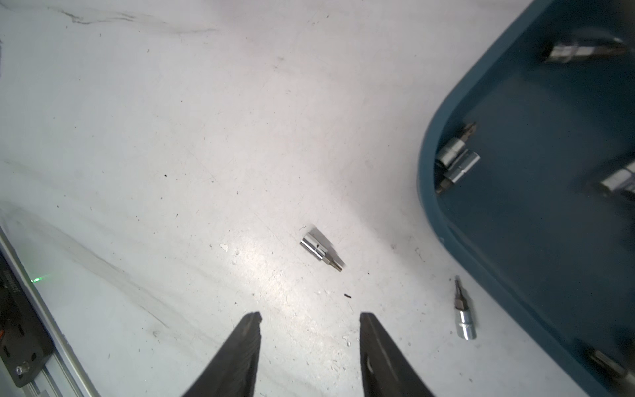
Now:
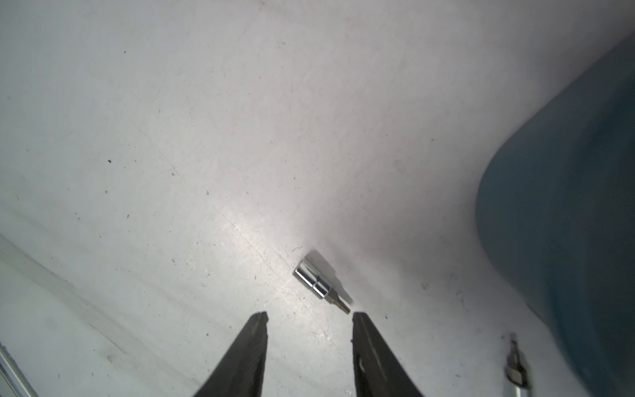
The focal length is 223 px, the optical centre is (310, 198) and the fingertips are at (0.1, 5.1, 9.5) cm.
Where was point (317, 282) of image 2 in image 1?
[317, 249]
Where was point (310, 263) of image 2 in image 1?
[312, 237]
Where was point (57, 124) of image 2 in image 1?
[127, 151]
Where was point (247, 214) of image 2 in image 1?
[266, 206]
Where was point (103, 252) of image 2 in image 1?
[155, 245]
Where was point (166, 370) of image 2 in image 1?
[201, 338]
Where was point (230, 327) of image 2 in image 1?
[253, 295]
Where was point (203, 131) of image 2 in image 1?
[235, 150]
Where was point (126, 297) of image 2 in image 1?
[171, 279]
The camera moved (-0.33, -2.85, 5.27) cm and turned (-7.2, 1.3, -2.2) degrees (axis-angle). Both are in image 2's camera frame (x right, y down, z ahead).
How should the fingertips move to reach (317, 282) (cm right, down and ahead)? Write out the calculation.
Match in image 1: (317, 249)
Lens distortion: small
With the camera's turn undone = (317, 249) rotated by (7.2, -1.3, 2.2) degrees = (310, 220)
Shift in y = 220 - 282 = -62 px
Pixels from centre = 220 - 198 = 22 px
Depth = (focal length · move down - pixels from centre · move ahead) / shift = (223 · (-2.85) - 22 · 5.27) / (-62) = (-635.55 - 115.94) / (-62) = -751.49 / (-62) = 12.1 cm
Right of the camera ≈ 0.4 cm
Down from the camera ≈ 4.3 cm
From the fingertips = (right, down, depth) - fingertips = (0.4, 4.3, 12.1) - (0.1, 5.1, 9.5) = (0.3, -0.8, 2.6) cm
Between the fingers? no
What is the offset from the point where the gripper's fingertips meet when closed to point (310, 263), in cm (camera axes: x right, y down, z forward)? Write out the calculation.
Match in image 1: (312, 237)
Lens distortion: small
With the camera's turn undone = (312, 237) rotated by (7.2, -1.3, 2.2) degrees = (306, 209)
Shift in y = 209 - 263 = -54 px
Pixels from centre = 209 - 198 = 11 px
Depth = (focal length · move down - pixels from centre · move ahead) / shift = (223 · (-2.85) - 11 · 5.27) / (-54) = (-635.55 - 57.97) / (-54) = -693.52 / (-54) = 12.8 cm
Right of the camera ≈ 0.0 cm
Down from the camera ≈ 3.5 cm
From the fingertips = (right, down, depth) - fingertips = (0.0, 3.5, 12.8) - (0.1, 5.1, 9.5) = (-0.1, -1.6, 3.3) cm
Between the fingers? no
